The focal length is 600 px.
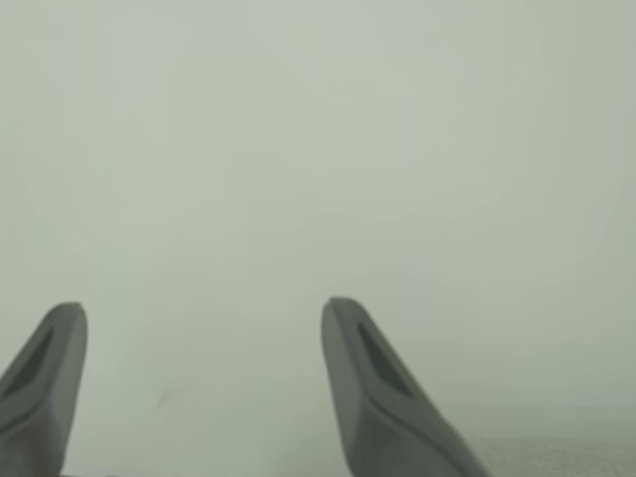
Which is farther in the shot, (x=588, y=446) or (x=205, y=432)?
(x=205, y=432)

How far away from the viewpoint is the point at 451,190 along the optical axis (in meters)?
0.621

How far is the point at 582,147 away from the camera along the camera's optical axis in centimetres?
60.8

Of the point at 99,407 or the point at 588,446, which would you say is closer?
the point at 588,446

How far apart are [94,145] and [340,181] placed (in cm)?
25.0

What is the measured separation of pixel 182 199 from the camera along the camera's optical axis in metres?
0.614

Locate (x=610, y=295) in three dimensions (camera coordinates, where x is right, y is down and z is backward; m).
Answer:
(0.283, 0.059, -0.668)

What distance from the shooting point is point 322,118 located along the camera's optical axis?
0.591 meters

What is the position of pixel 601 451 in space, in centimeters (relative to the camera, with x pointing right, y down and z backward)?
(19.1, 14.7, -44.9)

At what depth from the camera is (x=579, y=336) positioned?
2.248 feet

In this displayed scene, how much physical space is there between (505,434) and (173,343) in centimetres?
39.1

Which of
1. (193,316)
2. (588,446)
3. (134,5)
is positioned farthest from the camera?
(193,316)

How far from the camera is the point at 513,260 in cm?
65.1

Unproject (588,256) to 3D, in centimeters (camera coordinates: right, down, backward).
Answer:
(25.5, 2.0, -65.2)

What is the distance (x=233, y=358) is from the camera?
68.1 centimetres

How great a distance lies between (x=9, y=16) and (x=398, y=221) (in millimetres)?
430

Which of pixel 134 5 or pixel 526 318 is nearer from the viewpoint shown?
pixel 134 5

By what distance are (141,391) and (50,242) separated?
21.5 centimetres

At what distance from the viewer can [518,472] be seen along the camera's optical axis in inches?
16.27

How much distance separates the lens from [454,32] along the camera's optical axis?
568 millimetres

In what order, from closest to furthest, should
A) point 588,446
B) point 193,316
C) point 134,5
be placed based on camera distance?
point 588,446, point 134,5, point 193,316

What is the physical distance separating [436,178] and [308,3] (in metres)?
0.200

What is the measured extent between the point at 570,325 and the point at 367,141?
0.287 m
